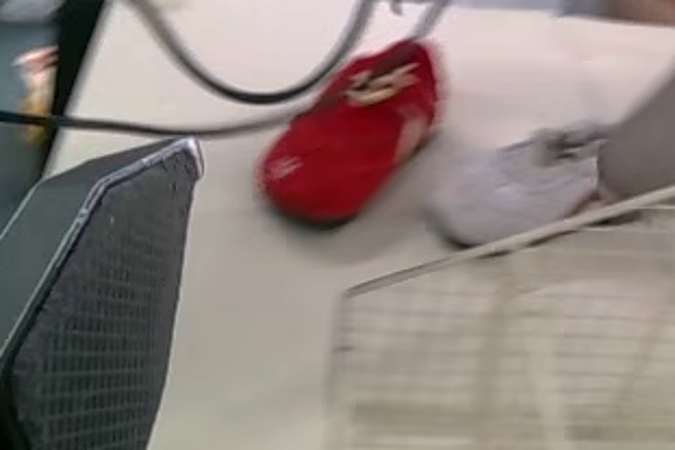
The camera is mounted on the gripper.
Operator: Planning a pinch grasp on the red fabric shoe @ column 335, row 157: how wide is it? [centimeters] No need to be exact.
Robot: Around 7 cm.
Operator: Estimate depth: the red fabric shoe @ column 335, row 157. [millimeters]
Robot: Around 505 mm.
